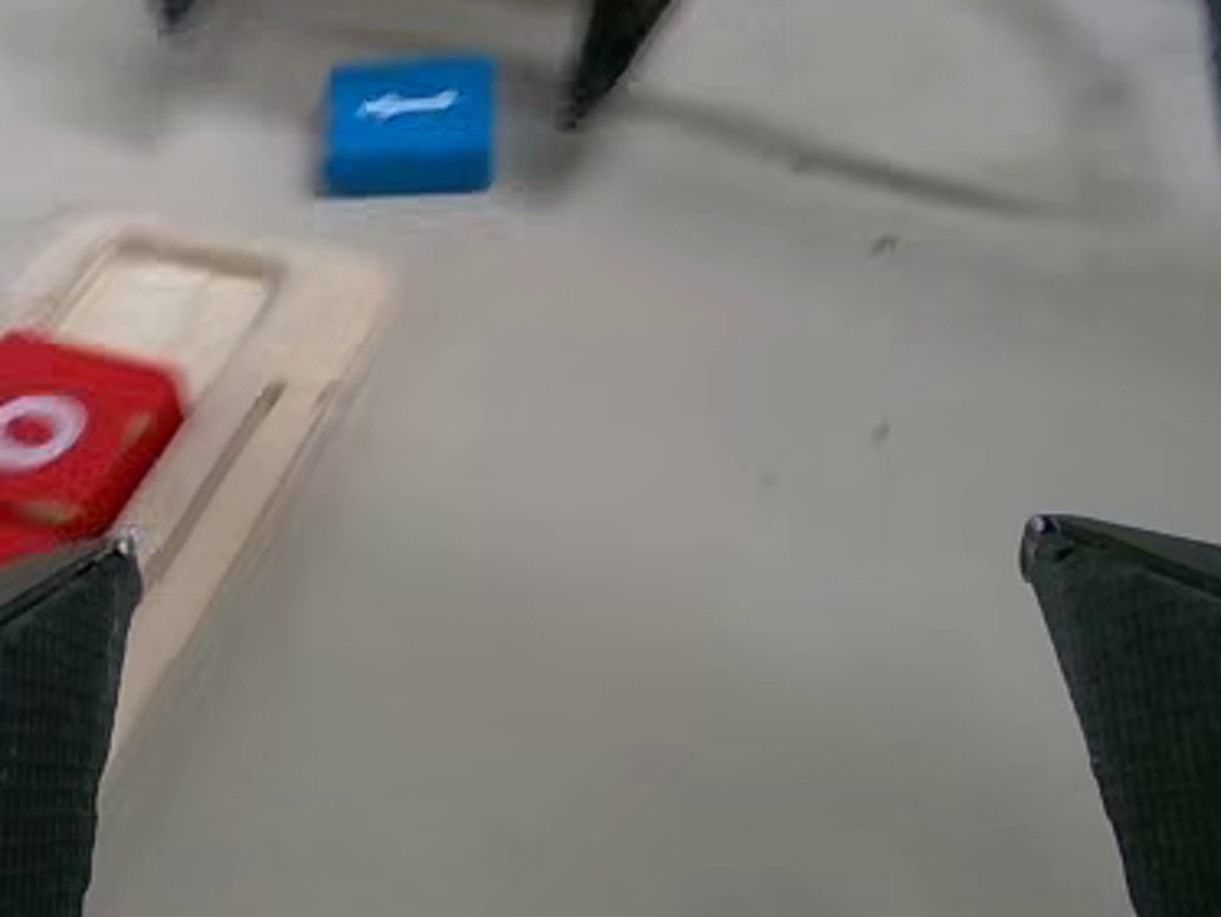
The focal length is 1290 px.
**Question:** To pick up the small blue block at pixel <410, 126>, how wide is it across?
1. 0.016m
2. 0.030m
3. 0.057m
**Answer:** 2.

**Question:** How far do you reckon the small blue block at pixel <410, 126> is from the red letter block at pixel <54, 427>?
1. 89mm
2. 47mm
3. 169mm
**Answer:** 1.

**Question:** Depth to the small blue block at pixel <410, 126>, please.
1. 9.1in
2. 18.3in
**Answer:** 1.

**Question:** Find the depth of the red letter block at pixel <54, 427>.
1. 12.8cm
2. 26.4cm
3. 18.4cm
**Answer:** 3.

